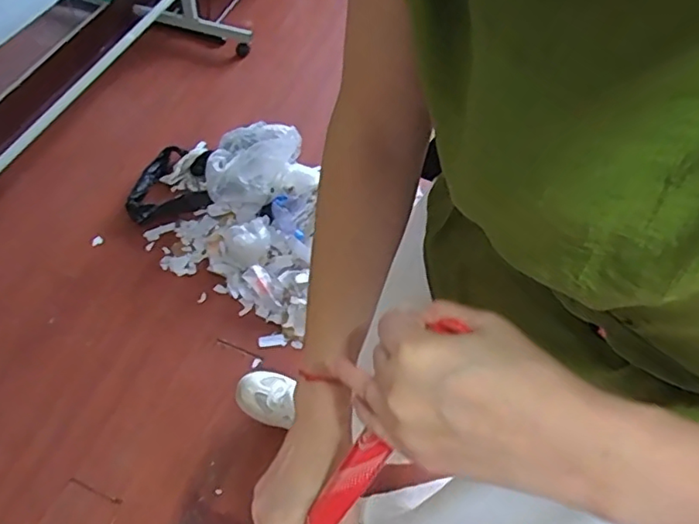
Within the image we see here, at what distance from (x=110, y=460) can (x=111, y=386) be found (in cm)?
15.0

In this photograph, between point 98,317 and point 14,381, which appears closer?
point 14,381

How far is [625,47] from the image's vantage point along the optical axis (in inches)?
8.10

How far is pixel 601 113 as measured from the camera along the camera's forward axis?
0.214m

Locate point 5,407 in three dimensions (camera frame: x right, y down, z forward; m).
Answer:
(-0.733, 0.310, 1.192)

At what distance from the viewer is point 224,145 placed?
1.438 metres

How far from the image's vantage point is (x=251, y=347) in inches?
52.53

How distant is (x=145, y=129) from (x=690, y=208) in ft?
5.285

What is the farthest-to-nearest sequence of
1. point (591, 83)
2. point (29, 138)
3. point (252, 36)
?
point (252, 36) → point (29, 138) → point (591, 83)

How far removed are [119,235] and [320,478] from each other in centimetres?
120.5

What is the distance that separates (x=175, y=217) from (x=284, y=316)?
0.407 meters

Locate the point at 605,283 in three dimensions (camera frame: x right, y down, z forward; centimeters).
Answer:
(10.6, 0.8, 25.8)

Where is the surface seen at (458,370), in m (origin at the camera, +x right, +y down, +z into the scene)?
(0.050, 0.051, 0.287)

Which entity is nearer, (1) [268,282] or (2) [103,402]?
(2) [103,402]

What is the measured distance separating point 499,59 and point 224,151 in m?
1.271

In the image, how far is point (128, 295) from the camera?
1.384 m

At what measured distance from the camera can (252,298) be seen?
1392 millimetres

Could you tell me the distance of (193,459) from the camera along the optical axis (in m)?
1.185

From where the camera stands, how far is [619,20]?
20.5 centimetres

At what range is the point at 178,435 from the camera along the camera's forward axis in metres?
1.199

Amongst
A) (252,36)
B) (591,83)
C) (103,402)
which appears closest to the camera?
(591,83)

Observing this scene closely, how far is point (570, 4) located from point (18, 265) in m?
1.466

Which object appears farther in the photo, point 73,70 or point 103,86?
point 73,70
